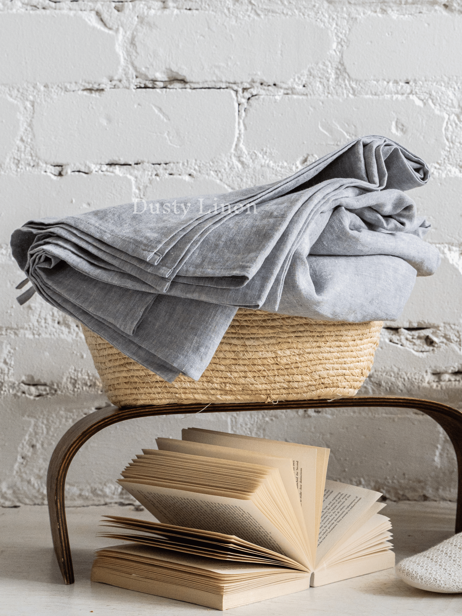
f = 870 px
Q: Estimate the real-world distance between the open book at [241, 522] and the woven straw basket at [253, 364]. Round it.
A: 0.12 m
